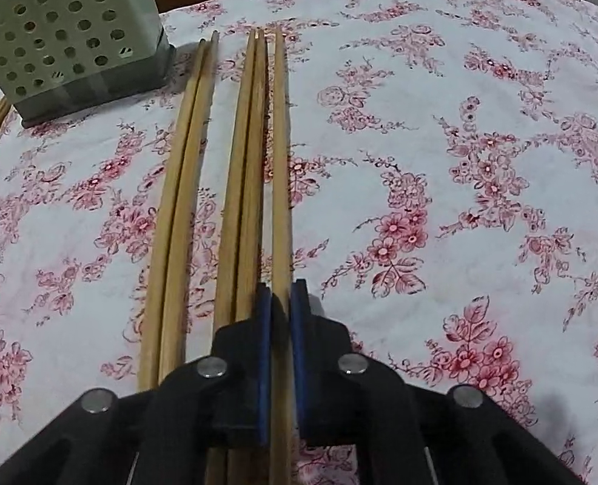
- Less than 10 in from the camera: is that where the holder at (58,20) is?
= Yes.
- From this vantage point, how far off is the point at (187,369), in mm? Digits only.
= 79
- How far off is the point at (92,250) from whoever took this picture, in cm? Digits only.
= 15.1
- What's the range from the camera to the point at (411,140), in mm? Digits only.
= 170
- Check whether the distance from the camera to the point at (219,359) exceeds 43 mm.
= Yes.
